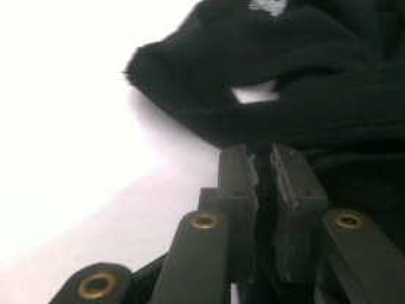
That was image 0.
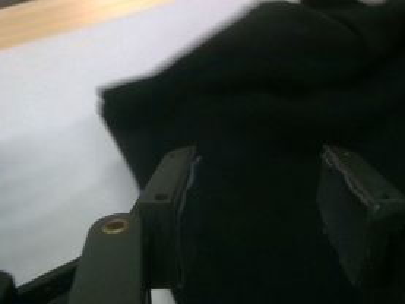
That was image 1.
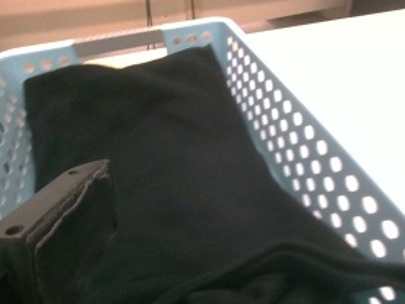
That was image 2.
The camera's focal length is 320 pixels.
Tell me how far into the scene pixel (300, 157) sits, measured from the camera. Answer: About 0.208 metres.
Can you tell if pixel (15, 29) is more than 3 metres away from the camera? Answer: Nope.
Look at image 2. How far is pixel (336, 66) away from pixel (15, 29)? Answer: About 1.310 metres.
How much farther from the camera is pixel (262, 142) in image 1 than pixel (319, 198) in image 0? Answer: 0.113 metres.
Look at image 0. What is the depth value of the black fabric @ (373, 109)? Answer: About 0.139 metres.
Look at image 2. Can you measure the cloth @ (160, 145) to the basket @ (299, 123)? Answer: About 0.116 metres.
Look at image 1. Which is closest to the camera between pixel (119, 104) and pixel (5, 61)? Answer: Pixel (119, 104).
